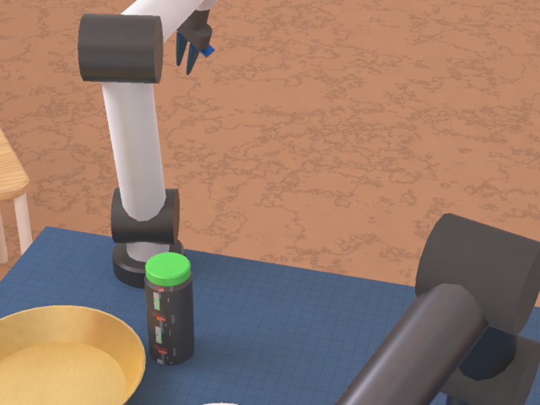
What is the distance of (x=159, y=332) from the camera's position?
1.219 m

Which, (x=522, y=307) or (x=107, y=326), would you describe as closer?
(x=522, y=307)

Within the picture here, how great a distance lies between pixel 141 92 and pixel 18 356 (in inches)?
15.36

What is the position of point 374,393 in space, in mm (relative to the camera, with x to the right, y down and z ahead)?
(88, 162, 811)

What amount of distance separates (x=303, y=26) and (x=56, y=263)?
2908 mm

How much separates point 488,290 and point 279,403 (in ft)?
1.500

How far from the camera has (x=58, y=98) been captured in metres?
3.533

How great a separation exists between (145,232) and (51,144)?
6.500 feet

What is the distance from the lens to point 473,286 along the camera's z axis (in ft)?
2.682

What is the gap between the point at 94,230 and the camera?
2.798 metres

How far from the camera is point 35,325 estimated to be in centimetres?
127.4

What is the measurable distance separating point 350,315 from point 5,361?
47.2 cm

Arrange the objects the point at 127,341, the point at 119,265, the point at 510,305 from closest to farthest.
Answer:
the point at 510,305 < the point at 127,341 < the point at 119,265

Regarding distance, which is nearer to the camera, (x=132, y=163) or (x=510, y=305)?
(x=510, y=305)

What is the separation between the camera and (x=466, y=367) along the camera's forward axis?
0.940 metres

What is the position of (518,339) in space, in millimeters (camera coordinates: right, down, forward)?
(250, 138, 960)

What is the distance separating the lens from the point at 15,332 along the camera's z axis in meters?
1.263

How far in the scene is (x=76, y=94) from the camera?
3560mm

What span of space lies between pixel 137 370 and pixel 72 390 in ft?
0.292

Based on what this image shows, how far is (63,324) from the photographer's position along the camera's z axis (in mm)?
1281

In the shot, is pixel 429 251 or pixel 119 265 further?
pixel 119 265

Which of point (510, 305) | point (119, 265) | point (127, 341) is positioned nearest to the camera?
point (510, 305)

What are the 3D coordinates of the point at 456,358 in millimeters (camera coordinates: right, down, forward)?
(161, 134, 823)
